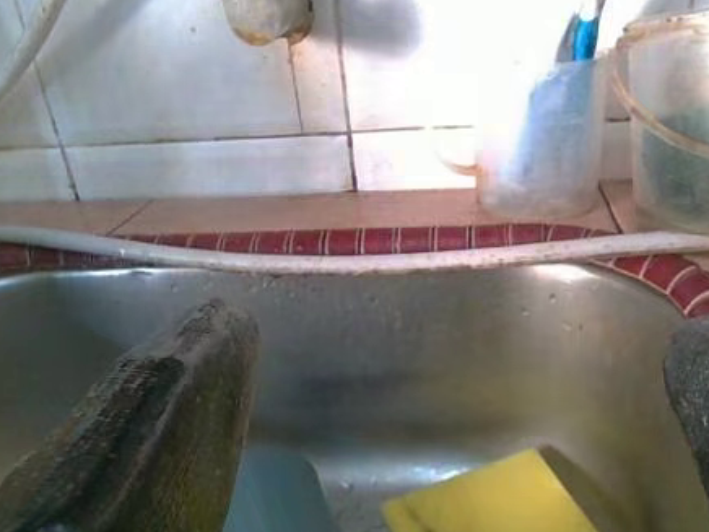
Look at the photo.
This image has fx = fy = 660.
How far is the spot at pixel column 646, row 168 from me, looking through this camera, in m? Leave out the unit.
0.287
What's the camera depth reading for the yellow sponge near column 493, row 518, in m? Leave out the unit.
0.324
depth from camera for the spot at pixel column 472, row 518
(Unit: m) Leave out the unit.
0.326
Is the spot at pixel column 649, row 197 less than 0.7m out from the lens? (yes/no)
yes
